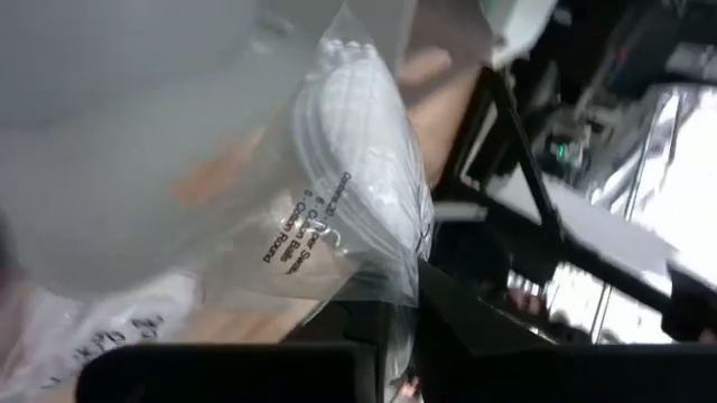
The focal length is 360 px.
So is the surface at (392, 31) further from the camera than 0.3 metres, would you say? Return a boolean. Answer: False
